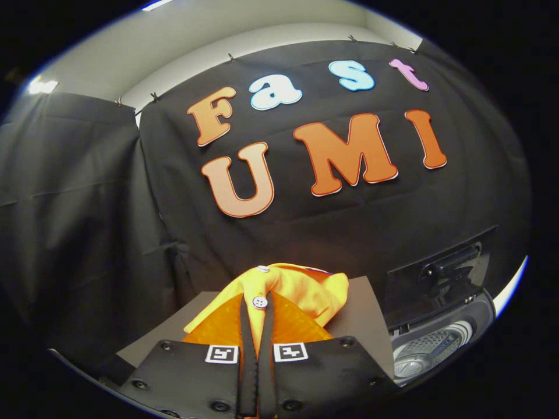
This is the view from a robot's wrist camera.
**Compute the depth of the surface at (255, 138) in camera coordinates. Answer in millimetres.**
723 millimetres.

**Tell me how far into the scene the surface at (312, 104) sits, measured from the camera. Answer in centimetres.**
Depth: 67.1 centimetres.

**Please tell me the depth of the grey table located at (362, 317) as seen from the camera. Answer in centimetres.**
Estimated at 22.9 centimetres.

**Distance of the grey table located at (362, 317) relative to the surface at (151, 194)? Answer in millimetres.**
About 945 millimetres apart.

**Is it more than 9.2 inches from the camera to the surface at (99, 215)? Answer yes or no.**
yes

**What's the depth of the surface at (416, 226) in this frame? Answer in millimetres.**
Roughly 649 millimetres.

